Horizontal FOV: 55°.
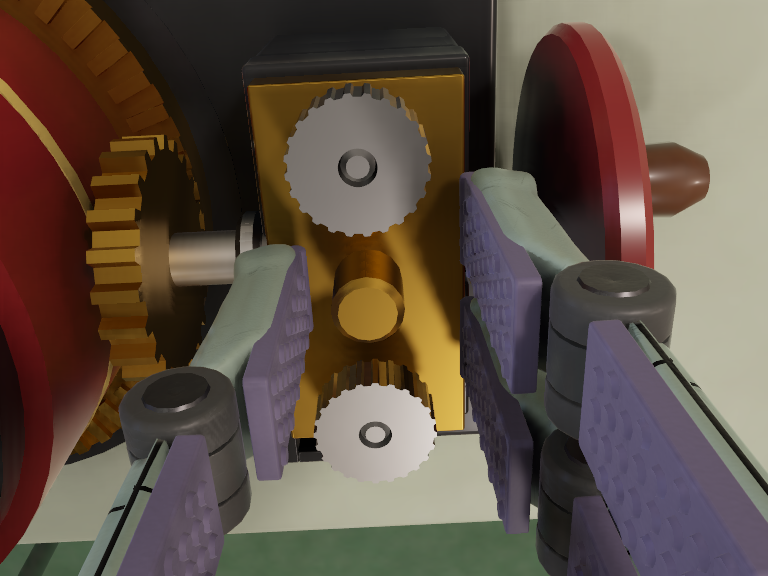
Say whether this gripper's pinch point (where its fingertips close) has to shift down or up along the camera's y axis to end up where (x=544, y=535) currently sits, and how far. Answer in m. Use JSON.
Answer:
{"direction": "down", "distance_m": 0.029}

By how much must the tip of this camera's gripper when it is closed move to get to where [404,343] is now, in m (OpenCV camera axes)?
(0.004, 0.005, 0.028)

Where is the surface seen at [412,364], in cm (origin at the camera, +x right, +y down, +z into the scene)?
(0.6, 1.7, 16.1)

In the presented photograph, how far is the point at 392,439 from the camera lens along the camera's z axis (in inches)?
5.88

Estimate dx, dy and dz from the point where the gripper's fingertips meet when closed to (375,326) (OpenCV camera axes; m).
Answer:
(-0.002, 0.001, 0.008)

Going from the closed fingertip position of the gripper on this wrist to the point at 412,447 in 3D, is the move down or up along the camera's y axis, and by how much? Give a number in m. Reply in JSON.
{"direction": "down", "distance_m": 0.026}

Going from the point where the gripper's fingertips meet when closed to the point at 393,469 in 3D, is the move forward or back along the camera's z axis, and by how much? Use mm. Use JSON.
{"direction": "forward", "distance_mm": 22}

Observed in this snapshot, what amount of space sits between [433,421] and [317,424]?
0.077 ft

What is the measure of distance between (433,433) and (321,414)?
0.023 meters

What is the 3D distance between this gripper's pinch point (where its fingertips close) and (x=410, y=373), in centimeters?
2.5

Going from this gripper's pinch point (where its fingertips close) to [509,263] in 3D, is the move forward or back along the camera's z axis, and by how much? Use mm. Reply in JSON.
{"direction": "back", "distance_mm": 31}

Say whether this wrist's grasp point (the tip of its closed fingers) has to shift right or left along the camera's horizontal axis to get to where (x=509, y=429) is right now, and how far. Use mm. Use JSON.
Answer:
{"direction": "right", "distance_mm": 18}

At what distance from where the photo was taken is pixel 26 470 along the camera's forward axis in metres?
0.139

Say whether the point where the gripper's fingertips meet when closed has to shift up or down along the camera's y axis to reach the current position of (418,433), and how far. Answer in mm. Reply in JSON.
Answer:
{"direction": "down", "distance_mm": 23}

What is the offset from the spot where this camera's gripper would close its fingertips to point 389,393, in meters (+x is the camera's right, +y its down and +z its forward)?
(0.001, 0.014, 0.014)

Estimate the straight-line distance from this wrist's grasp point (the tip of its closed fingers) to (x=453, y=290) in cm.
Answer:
2.7

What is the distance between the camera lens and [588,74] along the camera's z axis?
0.128 m

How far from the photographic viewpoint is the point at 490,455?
0.119m

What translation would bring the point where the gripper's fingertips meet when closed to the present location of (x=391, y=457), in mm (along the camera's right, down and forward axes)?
(1, 28, 21)

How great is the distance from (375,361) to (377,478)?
2.5 cm
